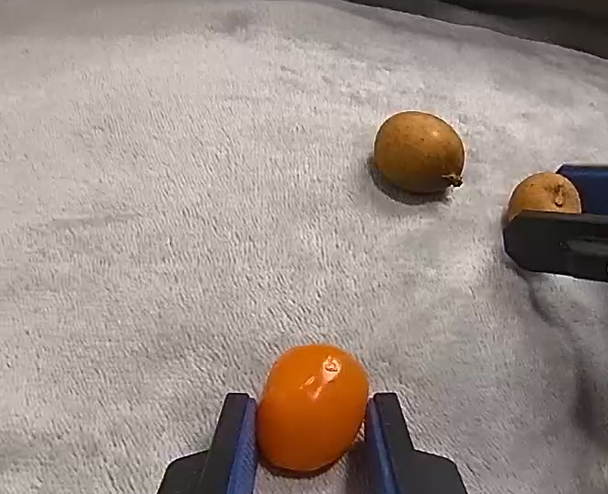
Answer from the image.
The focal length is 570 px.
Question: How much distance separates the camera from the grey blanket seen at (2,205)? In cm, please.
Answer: Approximately 14.6 cm.

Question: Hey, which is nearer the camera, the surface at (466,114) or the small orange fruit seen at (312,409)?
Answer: I'd say the small orange fruit seen at (312,409).

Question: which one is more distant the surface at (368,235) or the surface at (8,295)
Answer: That's the surface at (368,235).

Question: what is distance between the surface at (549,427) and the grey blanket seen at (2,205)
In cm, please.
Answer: Around 16.3 cm.

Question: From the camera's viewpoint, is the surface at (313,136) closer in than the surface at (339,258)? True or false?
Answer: false

